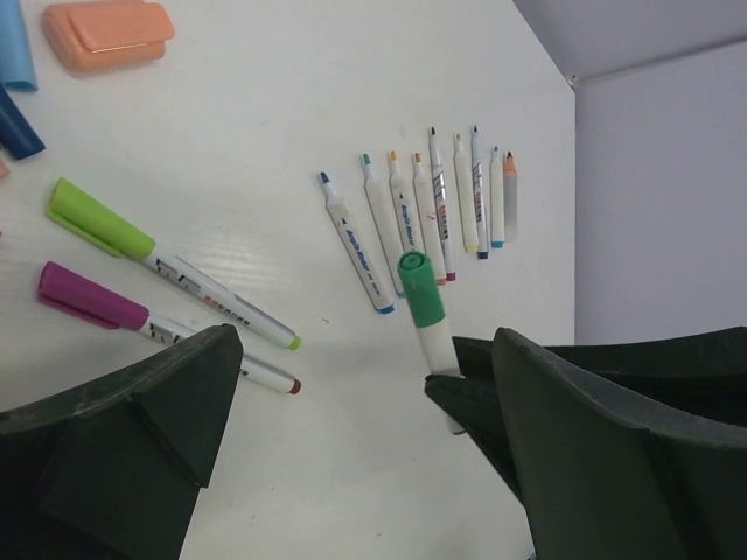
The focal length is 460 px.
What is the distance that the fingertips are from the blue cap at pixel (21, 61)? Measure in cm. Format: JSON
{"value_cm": 15.4}
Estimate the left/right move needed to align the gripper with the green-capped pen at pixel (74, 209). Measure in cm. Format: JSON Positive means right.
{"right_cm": -11.2}
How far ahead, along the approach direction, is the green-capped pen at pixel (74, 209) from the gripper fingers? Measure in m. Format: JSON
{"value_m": 0.047}
